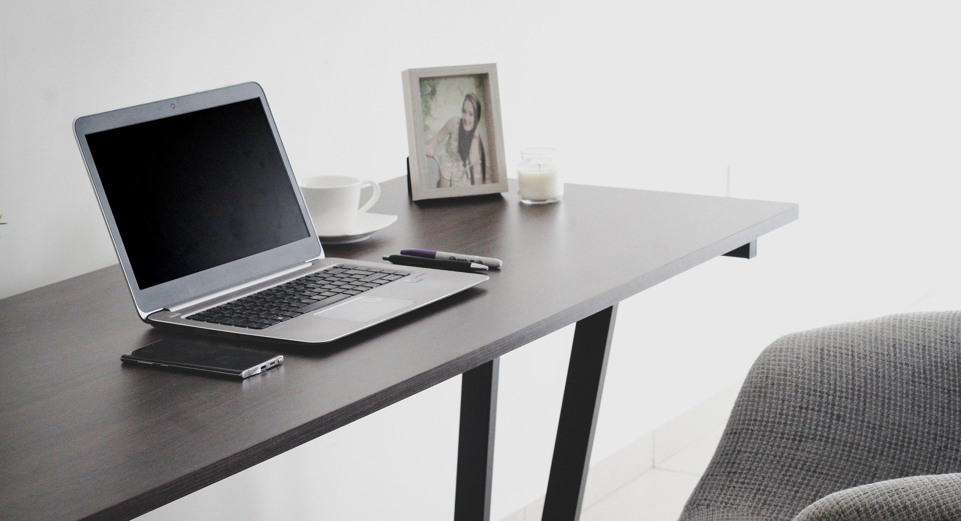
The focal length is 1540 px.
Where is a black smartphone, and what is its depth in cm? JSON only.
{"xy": [204, 358], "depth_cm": 156.4}
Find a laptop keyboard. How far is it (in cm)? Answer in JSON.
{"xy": [299, 297], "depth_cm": 173.8}
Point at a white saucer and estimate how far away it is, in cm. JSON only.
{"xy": [359, 229], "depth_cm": 200.5}
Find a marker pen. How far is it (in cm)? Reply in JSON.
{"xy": [455, 257], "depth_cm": 182.7}
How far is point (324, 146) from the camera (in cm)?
241.8
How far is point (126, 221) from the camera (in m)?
1.73
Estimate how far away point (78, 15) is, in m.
2.04
